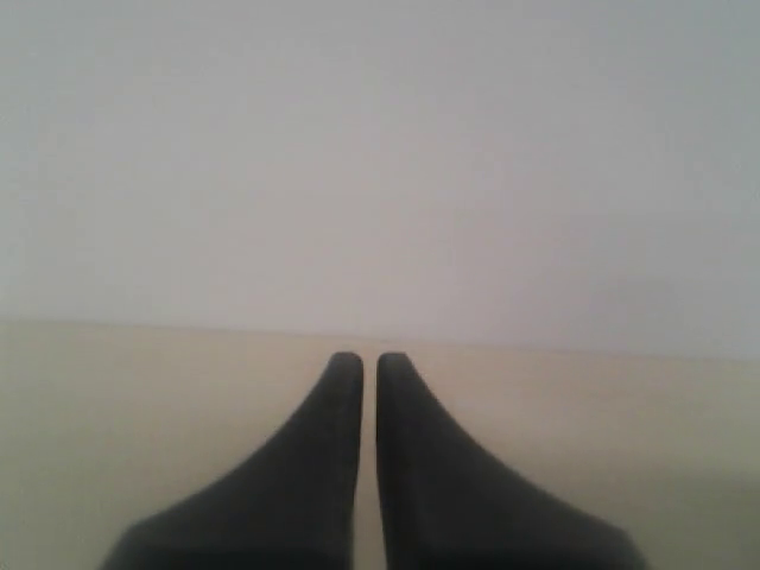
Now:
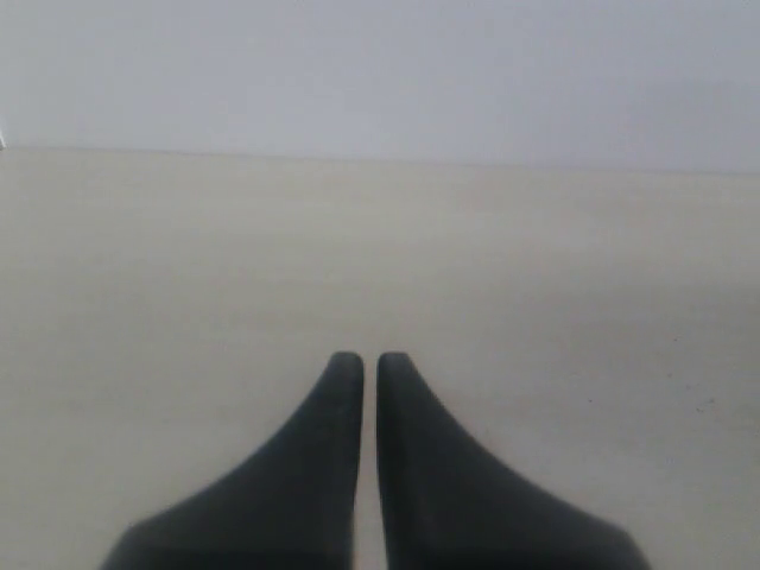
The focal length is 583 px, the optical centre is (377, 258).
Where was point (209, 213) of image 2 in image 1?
[195, 392]
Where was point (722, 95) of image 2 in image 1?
[676, 289]
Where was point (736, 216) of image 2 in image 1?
[703, 405]
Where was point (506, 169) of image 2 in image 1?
[483, 350]
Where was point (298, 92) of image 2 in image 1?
[289, 276]
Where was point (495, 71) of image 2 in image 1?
[470, 263]
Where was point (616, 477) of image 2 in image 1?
out of view
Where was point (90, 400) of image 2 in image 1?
out of view
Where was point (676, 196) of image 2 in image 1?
[644, 383]
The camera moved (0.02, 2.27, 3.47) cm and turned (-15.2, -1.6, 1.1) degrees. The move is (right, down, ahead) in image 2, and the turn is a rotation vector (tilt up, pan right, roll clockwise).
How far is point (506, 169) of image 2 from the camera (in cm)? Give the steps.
Same point in image 1: (483, 350)
Lens distortion: small
With the camera's turn undone = (483, 350) rotated by (15.2, 1.6, -1.1) degrees = (500, 192)
Parallax in y = 192 − 169 = 23 px
Pixels from centre = 192 − 258 = -66 px
Depth = (focal length × move down − pixels from centre × move ahead) / parallax = (583 × 2.27 − (-66) × 3.47) / 23 = (1323.41 − (-229.02)) / 23 = 1552.43 / 23 = 67.5 cm
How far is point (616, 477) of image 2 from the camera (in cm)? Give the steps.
Same point in image 1: out of view, so can't triangulate
Estimated depth ≈ 32.4 cm
